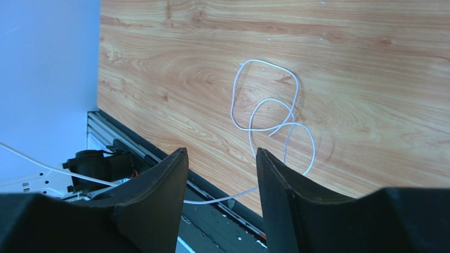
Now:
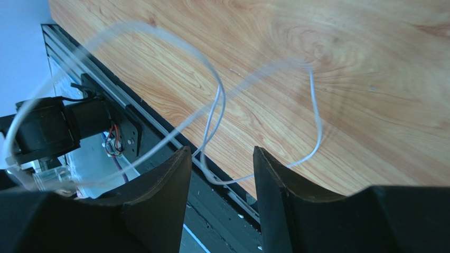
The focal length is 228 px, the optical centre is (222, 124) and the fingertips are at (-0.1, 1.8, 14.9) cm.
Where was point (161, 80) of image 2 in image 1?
[170, 131]
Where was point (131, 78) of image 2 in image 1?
[150, 134]
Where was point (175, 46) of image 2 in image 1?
[178, 108]
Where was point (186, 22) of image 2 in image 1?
[184, 94]
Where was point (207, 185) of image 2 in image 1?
[202, 200]
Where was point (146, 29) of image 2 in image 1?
[161, 101]
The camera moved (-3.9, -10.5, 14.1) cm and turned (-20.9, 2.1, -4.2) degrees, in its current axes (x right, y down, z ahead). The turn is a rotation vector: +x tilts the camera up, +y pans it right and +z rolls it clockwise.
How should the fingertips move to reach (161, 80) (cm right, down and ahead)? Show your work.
Same point in image 1: (170, 131)
Lens distortion: small
With the camera's turn undone = (170, 131) rotated by (20.9, -2.1, 4.2) degrees = (160, 40)
Parallax in y = 40 - 80 = -40 px
Pixels from centre = 40 - 124 = -84 px
Depth = (focal length · move down - pixels from centre · move ahead) / parallax = (228 · (-10.5) - (-84) · 14.1) / (-40) = (-2394 - (-1184.4)) / (-40) = -1209.6 / (-40) = 30.2 cm
Right of the camera = (x - centre x) · depth / focal length = (161 - 222) · 30.2 / 228 = -8.1 cm
Down from the camera = (y - centre y) · depth / focal length = (80 - 124) · 30.2 / 228 = -5.8 cm
Offset = (right, down, depth) - fingertips = (-8.1, -5.8, 30.2) - (-0.1, 1.8, 14.9) = (-8.0, -7.6, 15.3) cm
Between the fingers? no
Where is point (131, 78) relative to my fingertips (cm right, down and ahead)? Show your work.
Same point in image 1: (150, 134)
Lens distortion: small
With the camera's turn undone = (150, 134) rotated by (20.9, -2.1, 4.2) degrees = (139, 42)
Parallax in y = 42 - 78 = -36 px
Pixels from centre = 42 - 124 = -82 px
Depth = (focal length · move down - pixels from centre · move ahead) / parallax = (228 · (-10.5) - (-82) · 14.1) / (-36) = (-2394 - (-1156.2)) / (-36) = -1237.8 / (-36) = 34.4 cm
Right of the camera = (x - centre x) · depth / focal length = (131 - 222) · 34.4 / 228 = -13.7 cm
Down from the camera = (y - centre y) · depth / focal length = (78 - 124) · 34.4 / 228 = -6.9 cm
Offset = (right, down, depth) - fingertips = (-13.7, -6.9, 34.4) - (-0.1, 1.8, 14.9) = (-13.6, -8.7, 19.5) cm
Between the fingers? no
